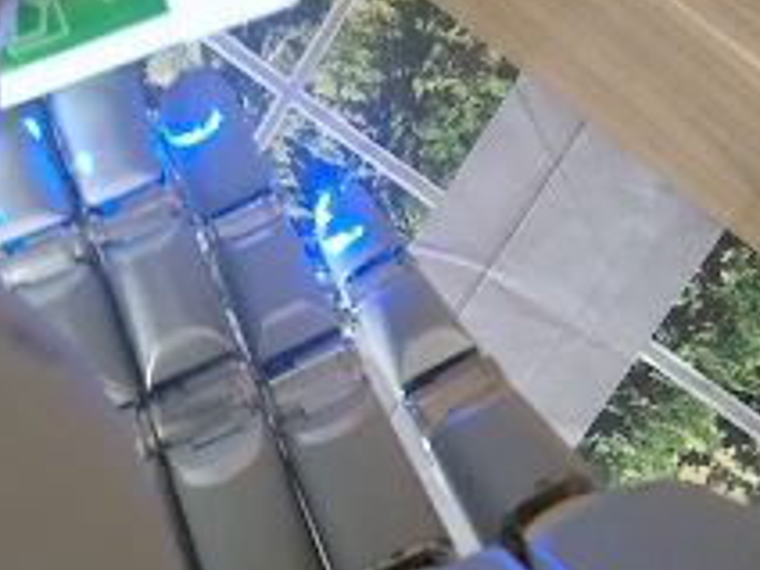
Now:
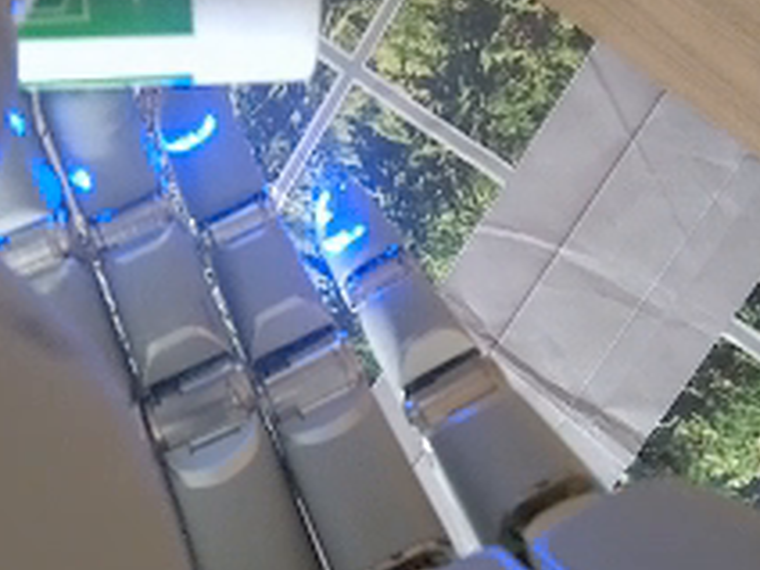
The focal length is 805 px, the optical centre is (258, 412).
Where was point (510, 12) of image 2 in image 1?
[441, 42]
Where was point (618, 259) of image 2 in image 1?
[543, 282]
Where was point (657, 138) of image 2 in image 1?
[580, 166]
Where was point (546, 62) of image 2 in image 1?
[475, 91]
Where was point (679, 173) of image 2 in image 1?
[600, 201]
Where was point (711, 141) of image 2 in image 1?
[630, 171]
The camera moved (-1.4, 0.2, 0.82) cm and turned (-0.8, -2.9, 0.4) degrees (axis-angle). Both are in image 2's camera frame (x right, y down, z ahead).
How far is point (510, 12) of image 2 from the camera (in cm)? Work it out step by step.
Match in image 1: (441, 42)
Lens distortion: small, but non-square pixels can throw off triangulation
Depth by eye ≈ 48.9 cm
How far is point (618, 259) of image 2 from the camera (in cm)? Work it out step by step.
Match in image 1: (543, 282)
Lens distortion: small, but non-square pixels can throw off triangulation
Depth by eye ≈ 48.3 cm
